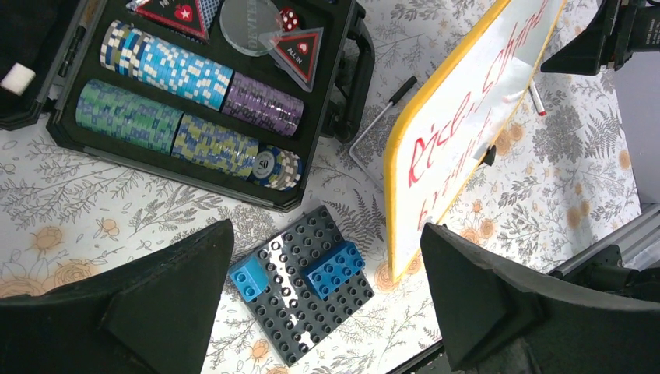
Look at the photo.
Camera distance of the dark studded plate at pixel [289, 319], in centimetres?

I'd estimate 35.7 cm.

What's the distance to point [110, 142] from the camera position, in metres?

0.261 m, roughly.

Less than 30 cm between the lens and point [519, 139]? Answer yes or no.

No

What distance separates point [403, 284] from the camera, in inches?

17.1 in, roughly.

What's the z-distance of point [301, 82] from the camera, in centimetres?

About 33.6 cm from the camera.

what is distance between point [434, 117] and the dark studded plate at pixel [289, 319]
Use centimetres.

~26.2 cm

